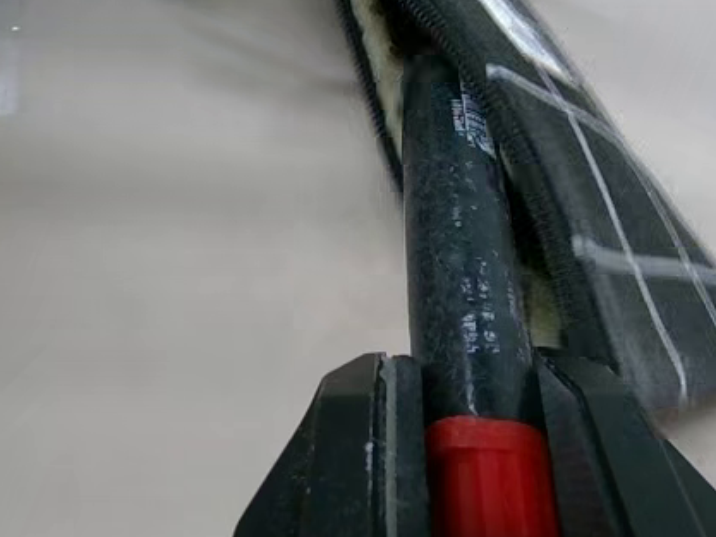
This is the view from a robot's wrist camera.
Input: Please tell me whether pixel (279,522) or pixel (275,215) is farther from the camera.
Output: Pixel (275,215) is more distant.
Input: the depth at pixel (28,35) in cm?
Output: Pixel (28,35) sits about 24.9 cm away.
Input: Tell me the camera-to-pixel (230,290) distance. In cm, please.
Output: Depth: 19.1 cm.
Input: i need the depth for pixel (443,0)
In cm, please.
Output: The camera is 13.5 cm from pixel (443,0).
